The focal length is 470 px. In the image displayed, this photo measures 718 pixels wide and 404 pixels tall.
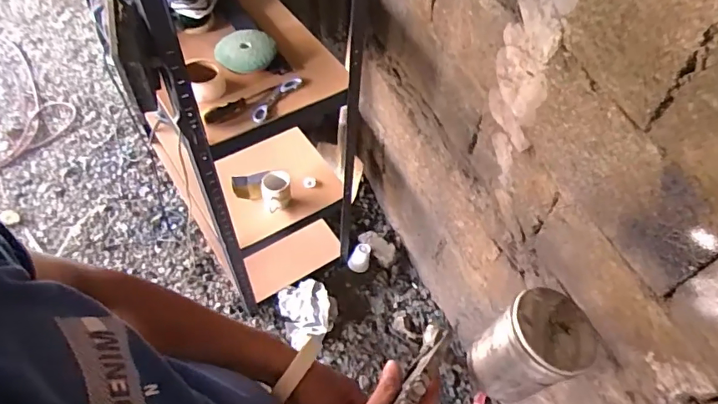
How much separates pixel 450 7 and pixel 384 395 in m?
0.897

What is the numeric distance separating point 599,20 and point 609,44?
1.51 inches

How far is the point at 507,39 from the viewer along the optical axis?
2.955 feet

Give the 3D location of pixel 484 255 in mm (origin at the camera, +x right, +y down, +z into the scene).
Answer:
(327, 138, 1208)

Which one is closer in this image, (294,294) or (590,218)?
(590,218)

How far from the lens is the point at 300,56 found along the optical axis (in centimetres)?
120.6

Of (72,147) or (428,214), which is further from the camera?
(72,147)

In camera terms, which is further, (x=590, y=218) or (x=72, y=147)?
(x=72, y=147)

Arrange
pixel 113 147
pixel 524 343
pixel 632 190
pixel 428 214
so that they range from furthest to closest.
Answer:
pixel 113 147, pixel 428 214, pixel 632 190, pixel 524 343

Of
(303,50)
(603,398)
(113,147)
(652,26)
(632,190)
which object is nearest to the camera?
(652,26)

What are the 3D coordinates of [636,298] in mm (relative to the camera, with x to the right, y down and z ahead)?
(479, 166, 801)

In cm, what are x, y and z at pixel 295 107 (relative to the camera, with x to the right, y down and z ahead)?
(-13.5, -20.3, 100.0)

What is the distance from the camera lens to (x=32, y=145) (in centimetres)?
207.5

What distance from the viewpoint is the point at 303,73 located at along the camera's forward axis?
1074 millimetres

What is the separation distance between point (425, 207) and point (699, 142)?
94.2cm

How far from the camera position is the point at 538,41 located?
0.827 m

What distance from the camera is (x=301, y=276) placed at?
5.269 ft

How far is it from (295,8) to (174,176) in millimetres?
877

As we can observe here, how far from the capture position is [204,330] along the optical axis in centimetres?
53.1

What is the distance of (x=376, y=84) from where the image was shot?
4.938ft

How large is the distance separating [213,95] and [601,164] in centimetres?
77.6

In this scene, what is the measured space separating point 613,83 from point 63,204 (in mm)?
1986

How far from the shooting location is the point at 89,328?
1.050 feet
